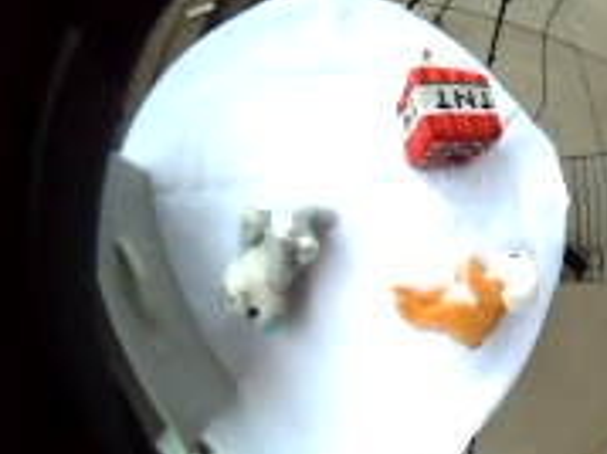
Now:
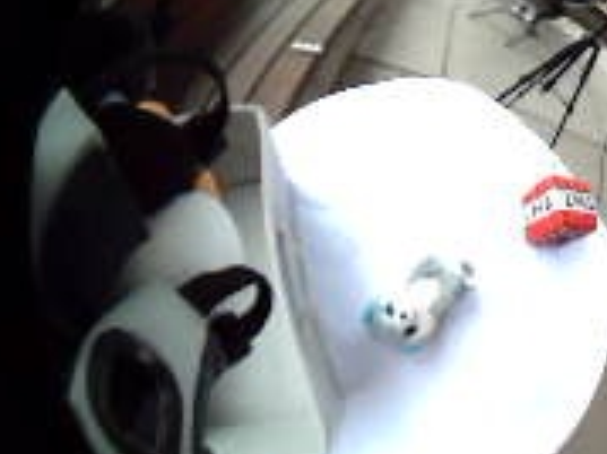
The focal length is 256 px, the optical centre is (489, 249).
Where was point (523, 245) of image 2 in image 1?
[407, 170]
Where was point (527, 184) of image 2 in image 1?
[407, 83]
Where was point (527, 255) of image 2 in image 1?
[413, 183]
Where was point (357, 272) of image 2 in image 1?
[213, 248]
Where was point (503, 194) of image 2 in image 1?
[374, 103]
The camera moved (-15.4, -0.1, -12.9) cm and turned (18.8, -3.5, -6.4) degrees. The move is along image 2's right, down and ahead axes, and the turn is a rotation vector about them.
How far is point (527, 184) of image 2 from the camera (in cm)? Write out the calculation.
Match in image 1: (407, 83)
Lens distortion: too large to triangulate
Estimated depth ≈ 51.8 cm
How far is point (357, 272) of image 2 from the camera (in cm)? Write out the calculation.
Match in image 1: (213, 248)
Lens distortion: too large to triangulate
Estimated depth ≈ 37.8 cm
